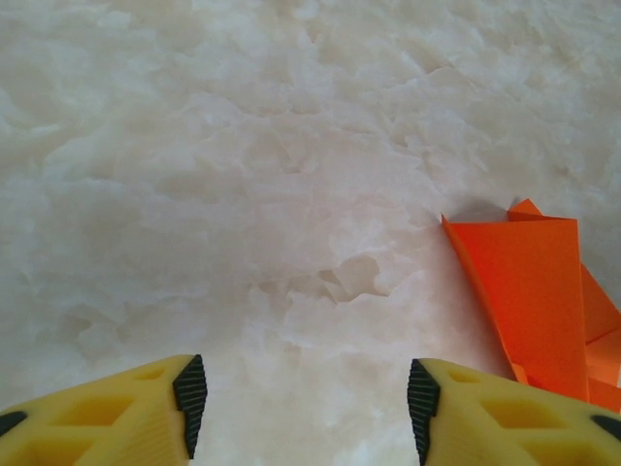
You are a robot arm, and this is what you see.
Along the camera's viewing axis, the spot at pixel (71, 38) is 22.6 cm out.
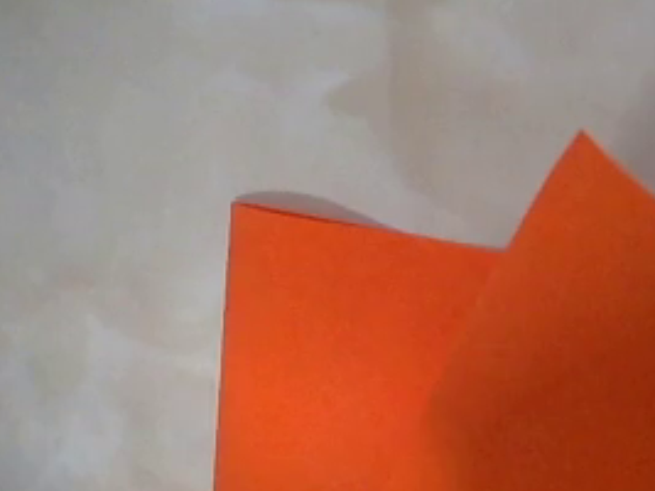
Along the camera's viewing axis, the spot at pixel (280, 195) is 10.5 cm out.
